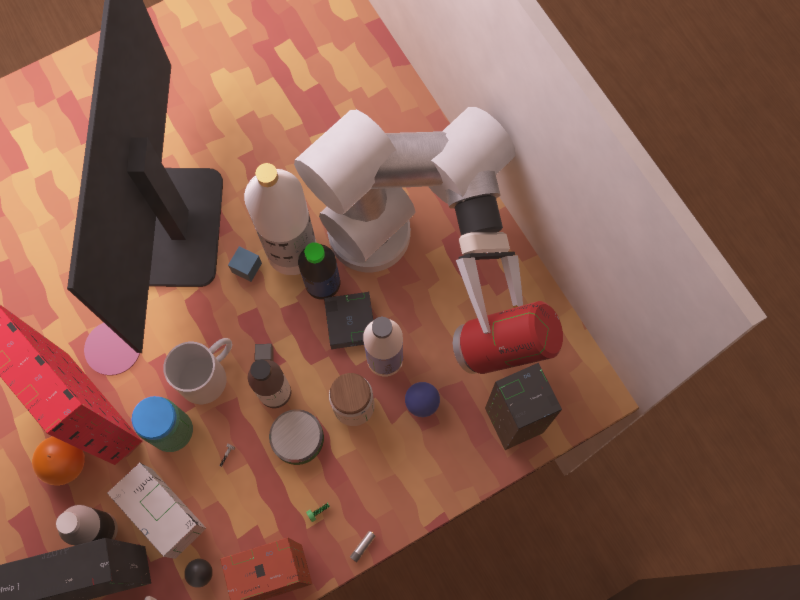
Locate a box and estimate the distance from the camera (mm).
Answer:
(60, 393), 1240 mm

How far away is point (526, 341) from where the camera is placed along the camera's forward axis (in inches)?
53.56

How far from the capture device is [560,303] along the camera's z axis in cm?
158.5

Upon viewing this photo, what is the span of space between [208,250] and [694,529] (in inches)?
54.13

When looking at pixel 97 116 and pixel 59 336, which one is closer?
pixel 97 116

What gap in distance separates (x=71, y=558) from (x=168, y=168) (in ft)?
2.30

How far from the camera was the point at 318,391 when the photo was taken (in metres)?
1.54

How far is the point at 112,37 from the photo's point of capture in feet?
4.24

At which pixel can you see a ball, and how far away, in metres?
[198, 573], 1.415 metres

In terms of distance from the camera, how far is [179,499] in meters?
1.48

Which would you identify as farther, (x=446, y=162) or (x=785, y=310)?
(x=785, y=310)

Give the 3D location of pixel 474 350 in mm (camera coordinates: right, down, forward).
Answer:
(113, 76, 1419)

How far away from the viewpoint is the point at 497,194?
1.44 m

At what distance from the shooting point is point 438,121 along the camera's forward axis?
5.551 ft

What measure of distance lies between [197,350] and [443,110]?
0.61m

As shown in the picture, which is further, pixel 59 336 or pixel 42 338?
pixel 59 336

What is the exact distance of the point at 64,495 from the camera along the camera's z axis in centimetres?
149.4

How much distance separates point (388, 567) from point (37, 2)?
1.88 m

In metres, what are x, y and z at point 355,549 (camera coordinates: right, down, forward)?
(-0.069, 0.387, 1.454)
